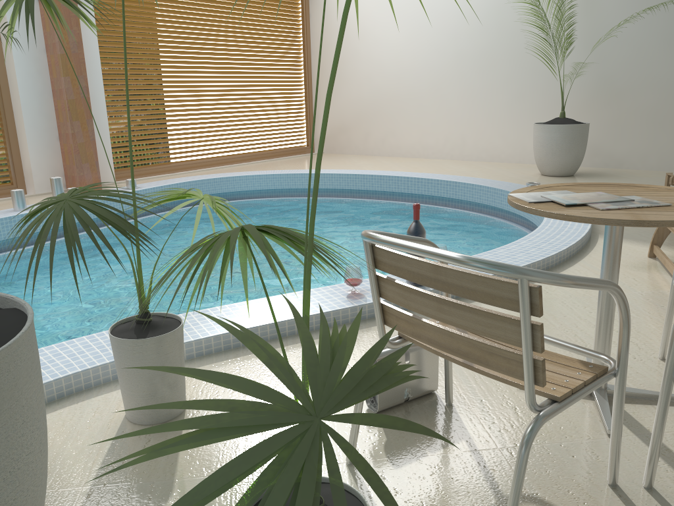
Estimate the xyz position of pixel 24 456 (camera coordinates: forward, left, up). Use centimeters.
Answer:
(115, 61, -40)

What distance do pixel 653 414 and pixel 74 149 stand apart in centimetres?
667

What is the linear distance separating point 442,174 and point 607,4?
298 cm

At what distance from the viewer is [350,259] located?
4.87 meters

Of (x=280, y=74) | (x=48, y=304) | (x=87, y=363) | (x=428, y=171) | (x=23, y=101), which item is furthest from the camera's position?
(x=280, y=74)

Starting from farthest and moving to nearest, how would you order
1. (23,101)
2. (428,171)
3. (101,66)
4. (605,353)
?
(428,171), (101,66), (23,101), (605,353)

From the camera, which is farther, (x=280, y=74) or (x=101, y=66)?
(x=280, y=74)

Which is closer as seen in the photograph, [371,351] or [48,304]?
[371,351]

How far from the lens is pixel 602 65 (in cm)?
768

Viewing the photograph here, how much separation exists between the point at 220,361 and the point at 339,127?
8.56 metres

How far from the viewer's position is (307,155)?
1057 centimetres

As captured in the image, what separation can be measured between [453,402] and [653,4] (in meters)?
7.13

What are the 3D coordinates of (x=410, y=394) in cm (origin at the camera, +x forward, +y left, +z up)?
(208, -26, -51)

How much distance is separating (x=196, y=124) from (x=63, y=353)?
7.27 meters

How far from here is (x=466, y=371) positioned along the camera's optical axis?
232 centimetres

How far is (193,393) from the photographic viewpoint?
2.21 meters

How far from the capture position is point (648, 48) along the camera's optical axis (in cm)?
732

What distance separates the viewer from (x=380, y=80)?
981cm

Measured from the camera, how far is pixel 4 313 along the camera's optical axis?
1301 millimetres

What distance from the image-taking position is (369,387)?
74cm

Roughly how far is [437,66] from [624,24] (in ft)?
8.86

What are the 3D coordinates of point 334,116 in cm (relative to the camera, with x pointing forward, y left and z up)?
(1058, 4, 248)
